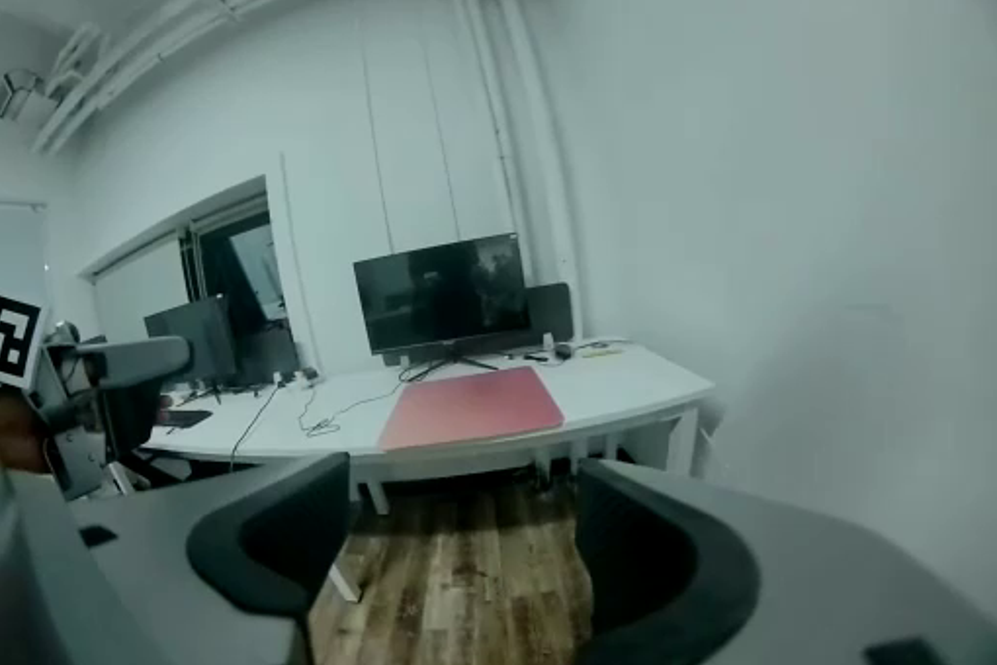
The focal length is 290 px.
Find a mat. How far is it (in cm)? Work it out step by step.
Location: (476, 407)
Edges: (390, 417), (551, 397)
Size in pixels = √((551 - 390)² + (417 - 397)²) = 162 px
Actual size ≈ 44.9 cm
Distance from the camera = focal length · actual size / size in pixels = 290 · 44.9 / 162 = 80.4 cm
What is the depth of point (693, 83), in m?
0.529
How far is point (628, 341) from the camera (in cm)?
109.1
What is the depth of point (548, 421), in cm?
64.5
